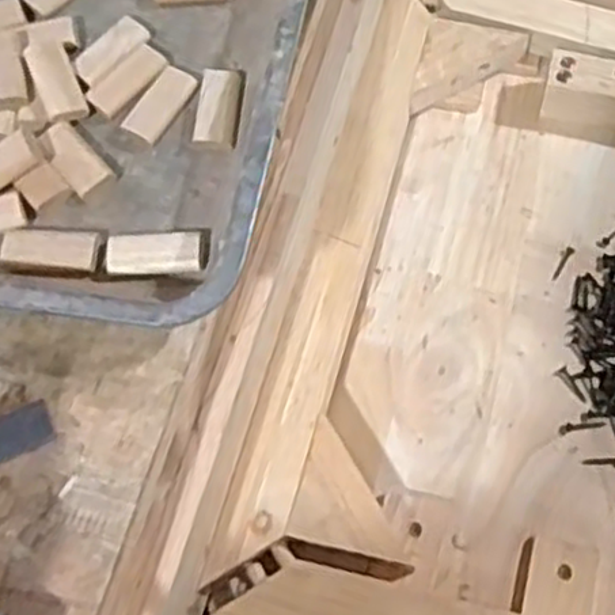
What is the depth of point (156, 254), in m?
0.496
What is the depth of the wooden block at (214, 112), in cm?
54.7
